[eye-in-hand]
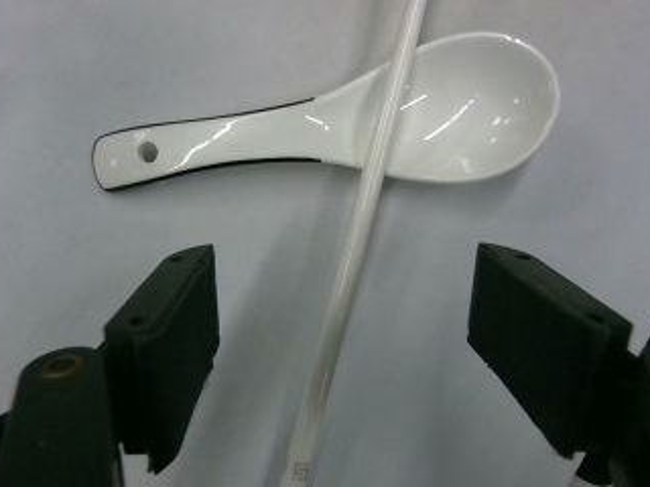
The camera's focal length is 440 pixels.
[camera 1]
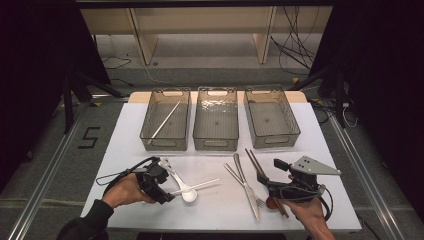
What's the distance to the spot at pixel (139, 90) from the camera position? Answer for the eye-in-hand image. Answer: Somewhere near 136 millimetres.
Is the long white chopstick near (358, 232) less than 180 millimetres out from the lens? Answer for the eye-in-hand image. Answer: Yes.
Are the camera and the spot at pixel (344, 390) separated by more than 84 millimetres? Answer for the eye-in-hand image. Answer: Yes.
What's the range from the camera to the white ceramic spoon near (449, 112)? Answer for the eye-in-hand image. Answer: 135 millimetres, roughly.
